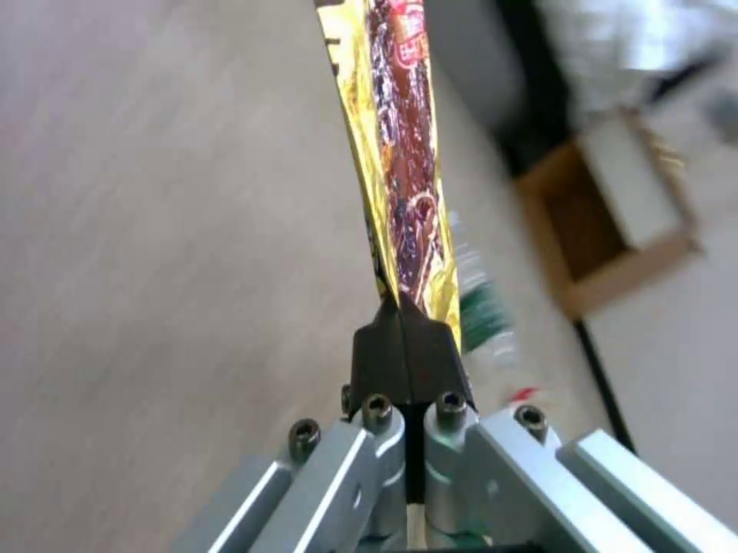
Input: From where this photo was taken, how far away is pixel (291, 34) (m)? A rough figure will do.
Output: 0.31
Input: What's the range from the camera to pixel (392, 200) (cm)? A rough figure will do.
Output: 13
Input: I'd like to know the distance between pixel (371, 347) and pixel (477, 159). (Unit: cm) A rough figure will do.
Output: 70
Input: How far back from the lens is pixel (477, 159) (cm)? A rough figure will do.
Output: 75
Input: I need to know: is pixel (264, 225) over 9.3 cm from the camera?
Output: Yep
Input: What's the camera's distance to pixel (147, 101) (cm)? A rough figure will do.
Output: 20
